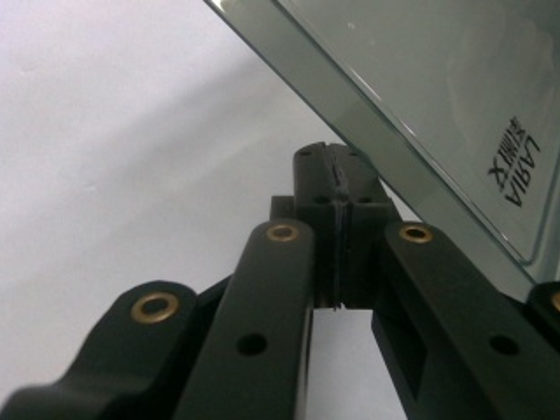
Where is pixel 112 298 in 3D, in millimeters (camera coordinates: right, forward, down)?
(-42, 100, 23)

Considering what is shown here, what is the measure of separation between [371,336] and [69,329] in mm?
79

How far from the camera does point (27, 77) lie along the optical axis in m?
0.118

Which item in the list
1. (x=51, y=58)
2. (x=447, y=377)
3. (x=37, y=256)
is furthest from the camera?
(x=51, y=58)

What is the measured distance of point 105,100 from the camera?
120 millimetres

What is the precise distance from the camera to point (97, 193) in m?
0.109

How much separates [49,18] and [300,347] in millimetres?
135

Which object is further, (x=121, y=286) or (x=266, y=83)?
(x=266, y=83)

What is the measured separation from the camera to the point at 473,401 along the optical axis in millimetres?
46

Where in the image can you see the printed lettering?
(518, 165)

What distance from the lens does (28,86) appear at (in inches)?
4.61

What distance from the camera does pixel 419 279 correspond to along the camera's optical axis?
0.065 m

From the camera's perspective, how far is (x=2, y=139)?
0.109 m

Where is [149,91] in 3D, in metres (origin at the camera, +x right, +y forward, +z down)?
(-0.042, 0.125, -0.038)

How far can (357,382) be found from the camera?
10.3 cm

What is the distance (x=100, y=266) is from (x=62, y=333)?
1.8 centimetres

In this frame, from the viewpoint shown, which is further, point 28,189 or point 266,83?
point 266,83

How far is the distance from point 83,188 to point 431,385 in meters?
0.099
